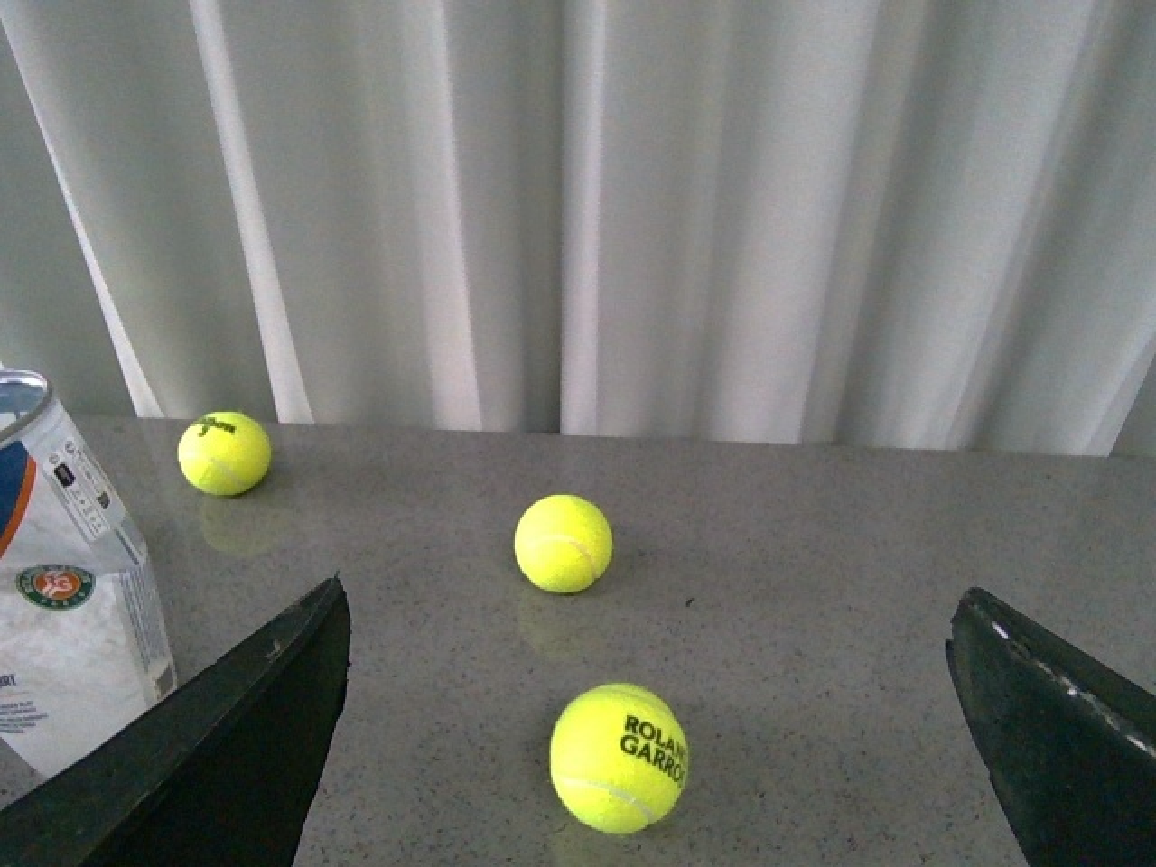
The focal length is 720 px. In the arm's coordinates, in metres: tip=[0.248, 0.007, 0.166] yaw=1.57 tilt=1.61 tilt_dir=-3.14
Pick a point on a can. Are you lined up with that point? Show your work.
Can: at (73, 605)
Going straight down, the gripper lands: below the picture
Gap right in the picture ≈ -0.229 m
Gap up in the picture ≈ 0.159 m
Picture right, in the arm's axes = (cos(yaw), sin(yaw)) = (cos(1.57), sin(1.57)) = (0.001, 1.000)
Picture up, in the arm's axes = (-sin(yaw), cos(yaw)) = (-1.000, 0.001)
Move = gap right · picture right + gap up · picture up = -0.229 · (0.001, 1.000) + 0.159 · (-1.000, 0.001) = (-0.159, -0.229) m
Goal = tip + move = (0.248, 0.007) + (-0.159, -0.229) = (0.089, -0.222) m
Distance to move = √((-0.159)² + (-0.229)²) = 0.279 m
Lined up (within 0.02 m)? 0.279 ≥ 0.02, so no
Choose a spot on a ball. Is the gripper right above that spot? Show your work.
Ball: at (616, 755)
Going straight down, the gripper lands: below the picture
Gap right in the picture ≈ 0.005 m
Gap up in the picture ≈ 0.149 m
Picture right, in the arm's axes = (cos(yaw), sin(yaw)) = (cos(1.57), sin(1.57)) = (0.001, 1.000)
Picture up, in the arm's axes = (-sin(yaw), cos(yaw)) = (-1.000, 0.001)
Move = gap right · picture right + gap up · picture up = 0.005 · (0.001, 1.000) + 0.149 · (-1.000, 0.001) = (-0.149, 0.005) m
Goal = tip + move = (0.248, 0.007) + (-0.149, 0.005) = (0.099, 0.012) m
Distance to move = √((-0.149)² + 0.005²) = 0.149 m
Lined up (within 0.02 m)? 0.149 ≥ 0.02, so no
